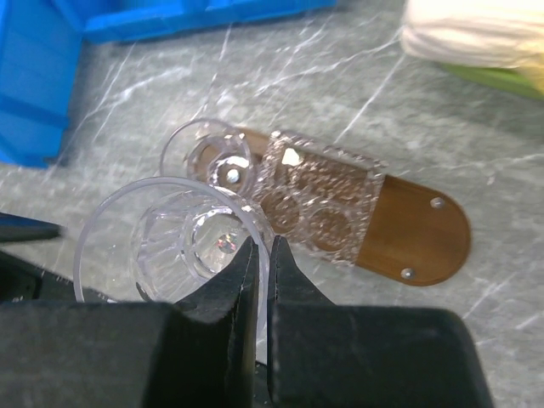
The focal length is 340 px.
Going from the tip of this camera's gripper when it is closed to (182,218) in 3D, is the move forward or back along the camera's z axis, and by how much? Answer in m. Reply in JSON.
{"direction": "forward", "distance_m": 0.057}

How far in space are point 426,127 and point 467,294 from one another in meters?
0.185

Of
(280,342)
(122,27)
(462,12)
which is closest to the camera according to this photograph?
(280,342)

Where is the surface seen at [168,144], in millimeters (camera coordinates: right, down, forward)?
(-139, -73, 425)

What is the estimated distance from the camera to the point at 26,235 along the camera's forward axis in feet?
0.644

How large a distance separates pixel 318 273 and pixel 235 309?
0.324 meters

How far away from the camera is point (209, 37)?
1.372ft

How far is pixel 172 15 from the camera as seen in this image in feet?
1.213

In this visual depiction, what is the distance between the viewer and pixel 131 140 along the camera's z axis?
435 mm

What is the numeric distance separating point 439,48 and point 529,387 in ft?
1.140

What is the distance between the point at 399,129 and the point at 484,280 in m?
0.185

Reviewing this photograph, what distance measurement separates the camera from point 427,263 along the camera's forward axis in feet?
1.107

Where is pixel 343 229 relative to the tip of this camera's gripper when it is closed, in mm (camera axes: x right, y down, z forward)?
(59, 4, 127)

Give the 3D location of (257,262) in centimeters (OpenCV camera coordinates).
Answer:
(-0.7, 2.0, 11.1)

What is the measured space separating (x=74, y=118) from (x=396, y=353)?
52.8cm

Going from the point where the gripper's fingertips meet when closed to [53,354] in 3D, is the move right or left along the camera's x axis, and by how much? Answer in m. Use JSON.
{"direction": "left", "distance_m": 0.016}

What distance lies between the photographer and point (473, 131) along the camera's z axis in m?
0.357

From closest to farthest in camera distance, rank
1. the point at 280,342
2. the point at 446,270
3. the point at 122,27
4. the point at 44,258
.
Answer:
the point at 280,342 → the point at 446,270 → the point at 122,27 → the point at 44,258

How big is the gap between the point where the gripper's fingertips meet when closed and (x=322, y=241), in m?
0.138

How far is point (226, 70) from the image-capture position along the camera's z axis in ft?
1.354

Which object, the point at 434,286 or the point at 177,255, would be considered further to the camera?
the point at 434,286

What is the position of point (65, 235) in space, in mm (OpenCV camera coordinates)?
(-289, 45, 450)

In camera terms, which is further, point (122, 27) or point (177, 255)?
point (122, 27)

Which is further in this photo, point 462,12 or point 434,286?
point 434,286

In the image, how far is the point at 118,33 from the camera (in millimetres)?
400

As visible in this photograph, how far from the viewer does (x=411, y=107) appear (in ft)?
1.214

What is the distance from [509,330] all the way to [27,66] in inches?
23.83
